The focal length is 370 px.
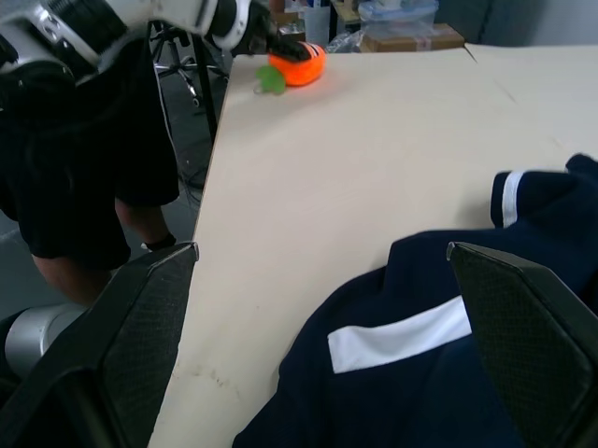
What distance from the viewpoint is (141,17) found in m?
0.344

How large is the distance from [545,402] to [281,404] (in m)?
0.159

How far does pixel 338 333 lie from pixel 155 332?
0.167 m

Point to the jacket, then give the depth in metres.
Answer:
(439, 373), 0.198 metres

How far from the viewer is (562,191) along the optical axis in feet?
0.818

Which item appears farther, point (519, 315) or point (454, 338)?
point (454, 338)

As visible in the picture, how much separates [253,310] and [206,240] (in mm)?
85

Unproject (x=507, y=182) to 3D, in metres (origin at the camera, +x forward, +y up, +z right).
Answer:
(0.274, 0.031, 0.160)

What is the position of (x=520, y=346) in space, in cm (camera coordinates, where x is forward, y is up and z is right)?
(7.1, -2.4, 4.4)

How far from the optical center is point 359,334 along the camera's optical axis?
22.4 cm

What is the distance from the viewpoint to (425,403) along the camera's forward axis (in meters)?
0.187

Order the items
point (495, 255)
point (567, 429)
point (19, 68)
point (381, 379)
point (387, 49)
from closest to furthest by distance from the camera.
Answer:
point (567, 429), point (495, 255), point (381, 379), point (19, 68), point (387, 49)

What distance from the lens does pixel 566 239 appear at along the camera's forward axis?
0.777 ft

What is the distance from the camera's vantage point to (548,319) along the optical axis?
64 millimetres

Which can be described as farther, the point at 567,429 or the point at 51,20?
the point at 51,20

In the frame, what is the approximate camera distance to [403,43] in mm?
913

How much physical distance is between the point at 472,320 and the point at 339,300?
150 millimetres

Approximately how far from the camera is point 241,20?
40.3 cm
